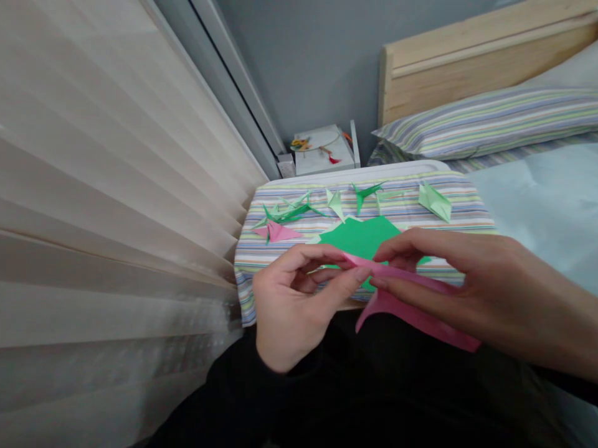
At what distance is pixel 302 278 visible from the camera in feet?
0.608

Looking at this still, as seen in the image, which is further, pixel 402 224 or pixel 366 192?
pixel 366 192

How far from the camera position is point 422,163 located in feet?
1.653

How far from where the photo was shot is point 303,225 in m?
0.440

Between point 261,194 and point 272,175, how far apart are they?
39.6cm

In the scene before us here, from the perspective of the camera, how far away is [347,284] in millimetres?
141

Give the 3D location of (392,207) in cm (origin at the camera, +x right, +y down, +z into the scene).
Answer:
(19.8, -4.6, 41.9)

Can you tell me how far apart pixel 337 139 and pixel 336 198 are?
67.8 centimetres

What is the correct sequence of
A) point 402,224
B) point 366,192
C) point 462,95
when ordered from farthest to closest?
point 462,95 > point 366,192 > point 402,224

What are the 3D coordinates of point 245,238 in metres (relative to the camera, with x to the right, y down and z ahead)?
(-0.127, 0.045, 0.467)

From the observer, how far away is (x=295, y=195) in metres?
0.518

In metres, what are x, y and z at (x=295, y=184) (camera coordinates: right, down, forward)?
(-0.009, -0.149, 0.556)

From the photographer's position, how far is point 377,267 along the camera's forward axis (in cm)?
15.4

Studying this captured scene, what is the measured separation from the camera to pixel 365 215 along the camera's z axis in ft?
1.390

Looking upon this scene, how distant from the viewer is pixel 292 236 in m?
0.426

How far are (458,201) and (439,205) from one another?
45mm

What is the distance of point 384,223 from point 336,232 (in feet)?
0.331

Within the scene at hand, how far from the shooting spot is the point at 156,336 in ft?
0.929

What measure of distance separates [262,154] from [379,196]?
0.621m

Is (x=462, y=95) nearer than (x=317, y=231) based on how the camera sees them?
No

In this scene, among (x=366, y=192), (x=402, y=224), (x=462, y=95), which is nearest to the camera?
(x=402, y=224)

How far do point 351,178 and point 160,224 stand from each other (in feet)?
1.463
